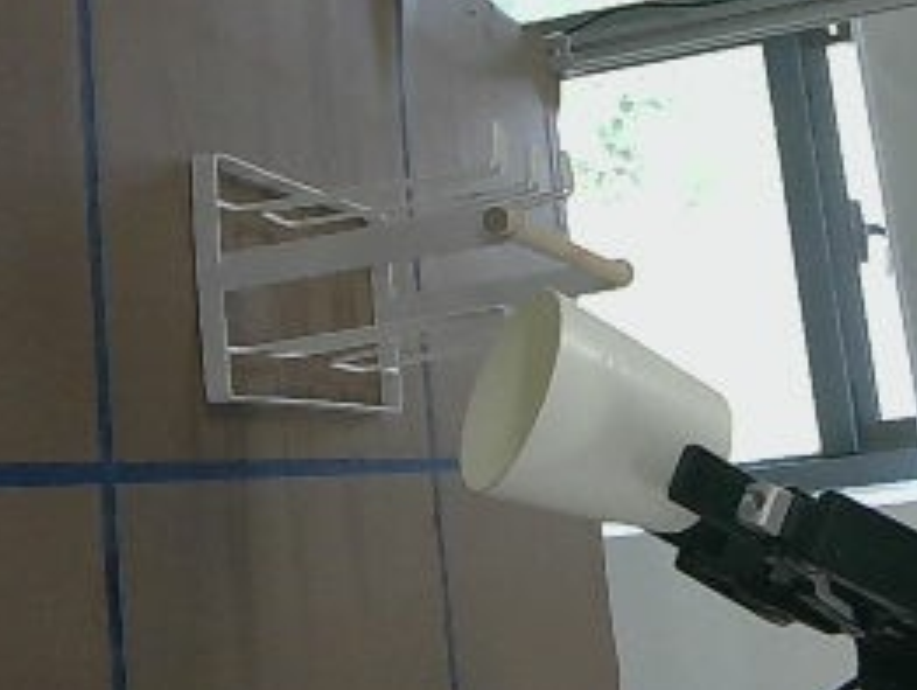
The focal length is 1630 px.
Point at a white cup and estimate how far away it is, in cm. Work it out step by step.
Location: (586, 422)
Edges: (482, 373), (671, 473)
Size in the image = √((671 − 482)² + (473 − 373)²) = 214 px
True size ≈ 8.9 cm
Distance from the camera = focal length × true size ÷ size in the image = 1630 × 8.9 ÷ 214 = 67.8 cm
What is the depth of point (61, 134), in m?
0.749
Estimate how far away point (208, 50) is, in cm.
90.3
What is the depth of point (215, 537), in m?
0.822
